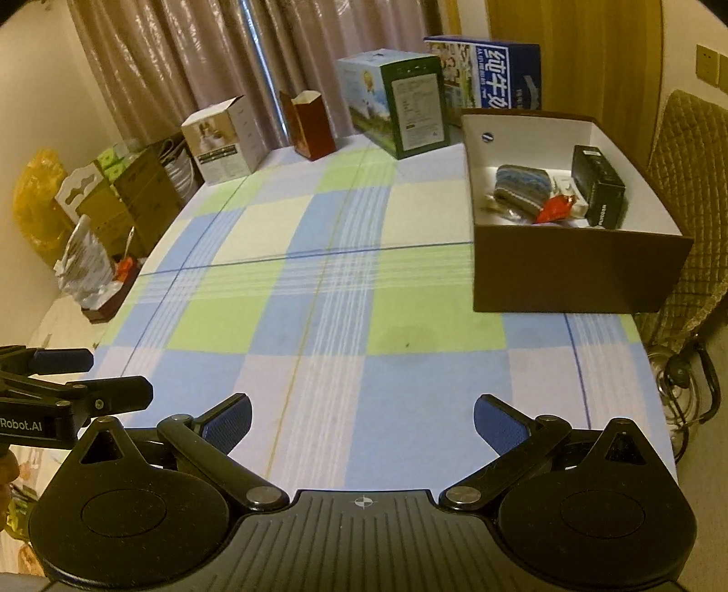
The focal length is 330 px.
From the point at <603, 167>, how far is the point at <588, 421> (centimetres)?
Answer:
Looks like 35.4 cm.
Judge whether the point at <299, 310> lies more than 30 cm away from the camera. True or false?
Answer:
true
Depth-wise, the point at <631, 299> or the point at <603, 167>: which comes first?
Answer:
I'd say the point at <631, 299>.
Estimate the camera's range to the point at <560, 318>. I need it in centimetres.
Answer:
It's about 32.8 cm away.
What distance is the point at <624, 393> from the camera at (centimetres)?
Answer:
I'd estimate 25.3 cm.
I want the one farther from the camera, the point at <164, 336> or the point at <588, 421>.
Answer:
The point at <164, 336> is more distant.
